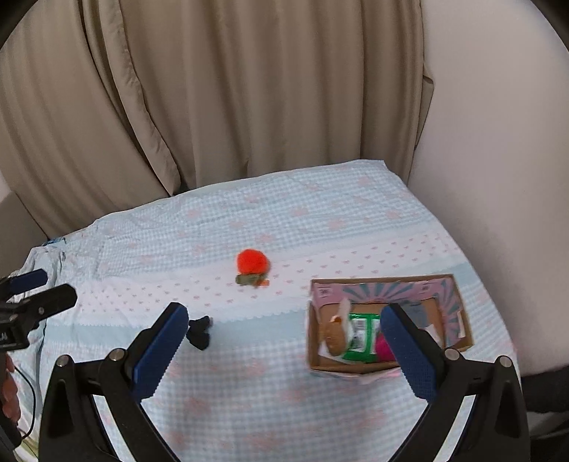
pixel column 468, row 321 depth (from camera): 11.9 inches
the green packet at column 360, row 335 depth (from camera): 15.2 inches
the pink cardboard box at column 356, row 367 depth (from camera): 11.8 inches
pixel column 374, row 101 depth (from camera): 30.5 inches
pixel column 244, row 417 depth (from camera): 12.8 inches
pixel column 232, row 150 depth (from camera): 33.0 inches
